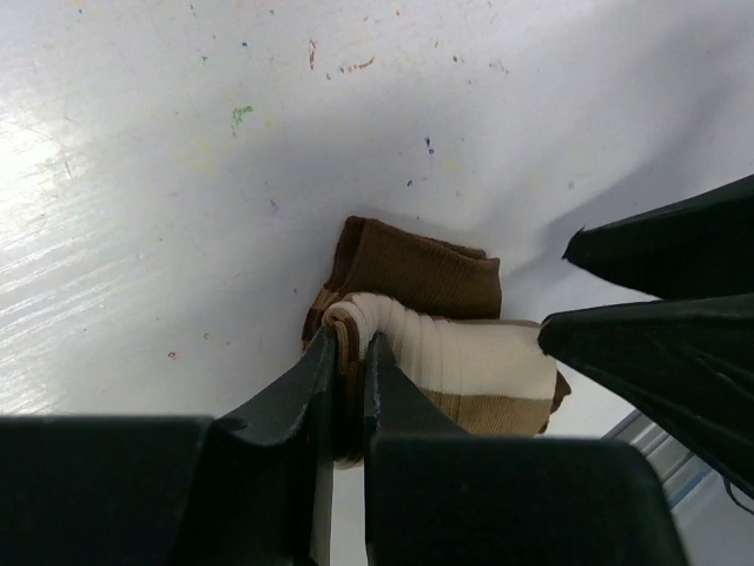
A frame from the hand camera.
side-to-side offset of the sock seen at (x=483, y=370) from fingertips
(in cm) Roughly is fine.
4 cm to the right

